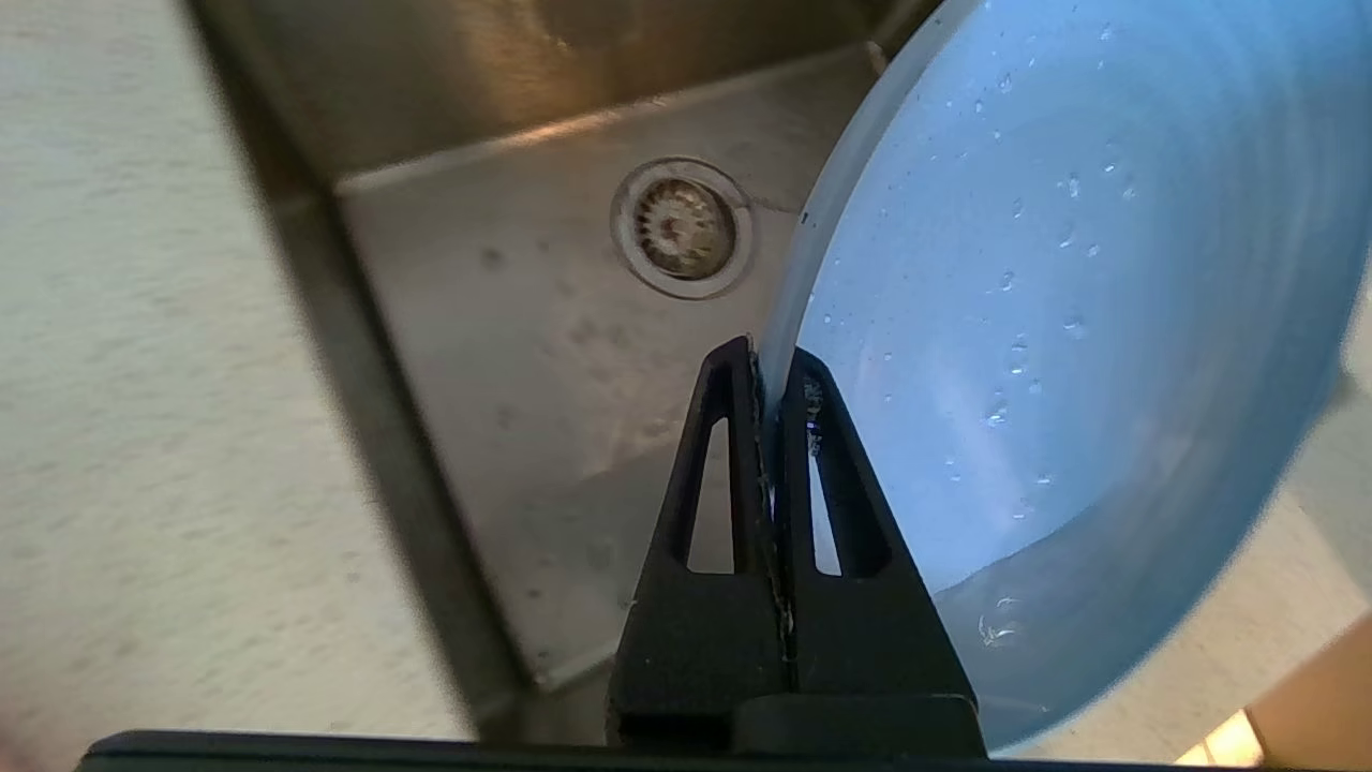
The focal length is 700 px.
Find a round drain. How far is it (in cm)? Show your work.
Position in the image: (679, 218)
Edges: (612, 228), (751, 228)
Apparent size = 751 - 612 = 139 px
Actual size ≈ 11.9 cm
Depth = focal length × actual size / apparent size = 700 × 11.9 / 139 = 59.9 cm
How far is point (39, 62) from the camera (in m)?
0.26
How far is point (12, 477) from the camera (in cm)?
23.3
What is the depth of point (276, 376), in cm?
26.5
